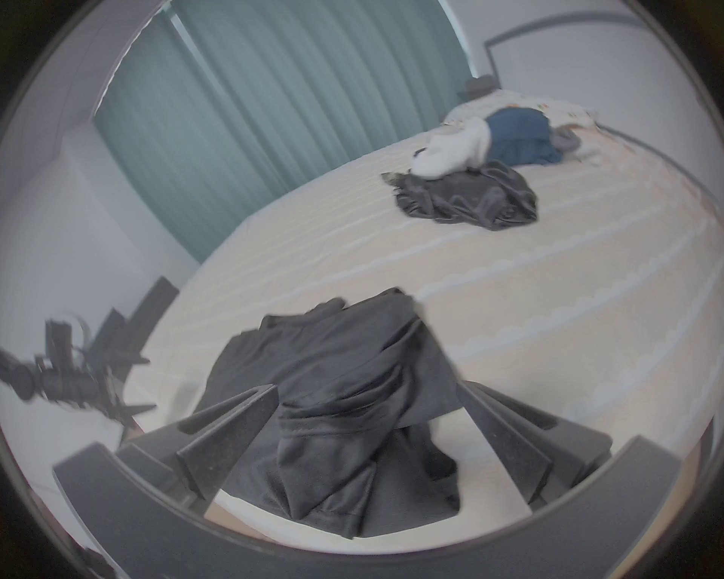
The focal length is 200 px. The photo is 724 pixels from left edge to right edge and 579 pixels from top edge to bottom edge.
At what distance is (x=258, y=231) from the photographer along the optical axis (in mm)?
798

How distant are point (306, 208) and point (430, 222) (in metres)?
0.526

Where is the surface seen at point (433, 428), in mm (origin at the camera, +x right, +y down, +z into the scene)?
(53, 102, 120)

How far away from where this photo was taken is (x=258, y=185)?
1.454 m

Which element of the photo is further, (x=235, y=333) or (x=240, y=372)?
(x=235, y=333)

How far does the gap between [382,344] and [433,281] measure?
0.320 feet

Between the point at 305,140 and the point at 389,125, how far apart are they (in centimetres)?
63.4

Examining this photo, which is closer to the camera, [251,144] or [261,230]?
[261,230]

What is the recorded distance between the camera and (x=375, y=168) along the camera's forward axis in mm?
671

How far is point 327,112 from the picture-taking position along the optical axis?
1.075 meters

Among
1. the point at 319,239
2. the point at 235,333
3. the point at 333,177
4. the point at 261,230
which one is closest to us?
the point at 235,333

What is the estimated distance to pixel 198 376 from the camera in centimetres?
28.1

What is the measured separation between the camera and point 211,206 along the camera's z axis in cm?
155.2

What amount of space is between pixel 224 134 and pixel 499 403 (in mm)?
2021

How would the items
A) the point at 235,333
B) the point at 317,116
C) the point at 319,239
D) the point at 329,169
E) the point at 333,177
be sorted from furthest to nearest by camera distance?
the point at 329,169 → the point at 317,116 → the point at 333,177 → the point at 319,239 → the point at 235,333

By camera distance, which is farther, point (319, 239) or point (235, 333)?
point (319, 239)

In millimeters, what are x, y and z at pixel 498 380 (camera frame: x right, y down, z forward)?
(105, 69, 122)

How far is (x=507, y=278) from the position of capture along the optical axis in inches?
6.82

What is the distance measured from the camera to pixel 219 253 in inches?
37.08

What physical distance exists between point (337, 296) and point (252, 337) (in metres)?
0.137

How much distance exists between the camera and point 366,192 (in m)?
0.506

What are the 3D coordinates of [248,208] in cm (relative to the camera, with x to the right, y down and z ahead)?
(-106.9, -76.7, 161.0)

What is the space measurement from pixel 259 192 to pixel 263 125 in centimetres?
57.4
